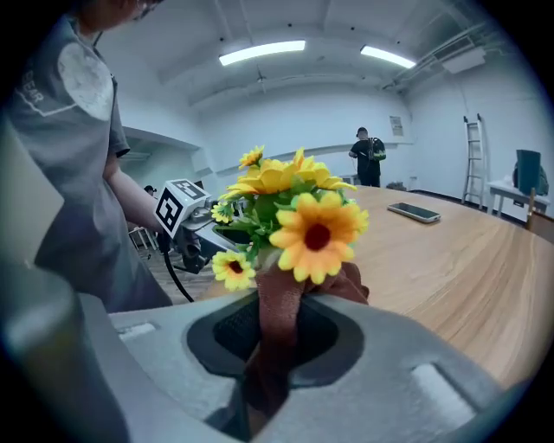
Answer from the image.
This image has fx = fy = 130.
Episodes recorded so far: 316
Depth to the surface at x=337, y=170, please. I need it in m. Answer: About 2.88 metres.
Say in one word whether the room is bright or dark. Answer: Bright
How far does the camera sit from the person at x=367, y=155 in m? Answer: About 2.00 metres.
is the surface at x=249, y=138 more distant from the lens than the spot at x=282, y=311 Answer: Yes.
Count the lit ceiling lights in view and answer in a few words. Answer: Two ceiling lights
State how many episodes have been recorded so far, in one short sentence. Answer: So far, 316 episodes have been recorded.
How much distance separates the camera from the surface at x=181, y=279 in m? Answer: About 1.67 metres.
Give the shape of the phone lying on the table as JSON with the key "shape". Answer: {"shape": "rectangular"}
